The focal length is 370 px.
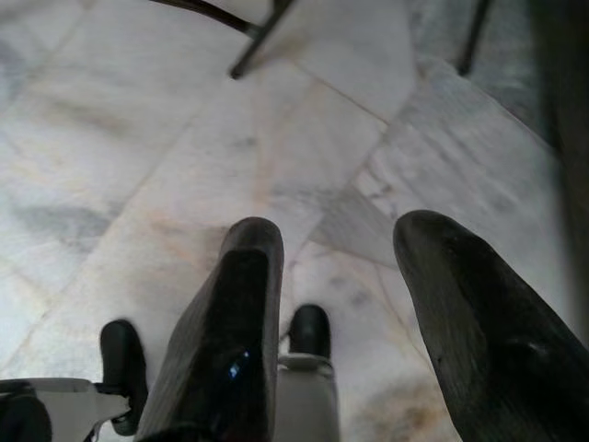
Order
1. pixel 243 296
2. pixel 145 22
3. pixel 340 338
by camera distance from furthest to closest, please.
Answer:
pixel 145 22 → pixel 340 338 → pixel 243 296

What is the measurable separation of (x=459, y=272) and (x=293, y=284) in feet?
1.986

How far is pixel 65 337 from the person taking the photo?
67.5 centimetres

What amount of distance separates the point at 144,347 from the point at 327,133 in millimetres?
509

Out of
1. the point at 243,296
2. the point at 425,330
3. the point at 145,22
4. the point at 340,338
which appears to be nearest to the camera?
the point at 243,296

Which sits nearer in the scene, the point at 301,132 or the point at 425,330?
the point at 425,330

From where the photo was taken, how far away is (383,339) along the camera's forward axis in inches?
25.22

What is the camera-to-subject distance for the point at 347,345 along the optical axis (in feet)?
2.111

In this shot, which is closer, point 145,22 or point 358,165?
point 358,165

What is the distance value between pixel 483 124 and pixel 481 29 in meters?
0.173

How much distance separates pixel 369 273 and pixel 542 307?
607 mm

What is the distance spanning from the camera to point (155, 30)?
76.0 centimetres

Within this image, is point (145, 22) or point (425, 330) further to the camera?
point (145, 22)

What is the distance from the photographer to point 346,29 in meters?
0.726

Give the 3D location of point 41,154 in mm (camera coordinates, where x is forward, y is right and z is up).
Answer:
(726, -495, 126)

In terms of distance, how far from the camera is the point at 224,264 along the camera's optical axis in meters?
0.072

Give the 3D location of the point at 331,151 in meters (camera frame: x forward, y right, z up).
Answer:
(0.688, 0.068, 0.123)

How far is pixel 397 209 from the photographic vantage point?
2.195 ft

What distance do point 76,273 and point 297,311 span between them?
1.361ft

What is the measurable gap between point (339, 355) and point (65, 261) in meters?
0.530

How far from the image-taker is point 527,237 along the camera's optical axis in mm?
659

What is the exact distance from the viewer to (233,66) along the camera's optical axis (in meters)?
0.718

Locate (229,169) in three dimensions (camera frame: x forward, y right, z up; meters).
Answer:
(0.693, -0.121, 0.090)
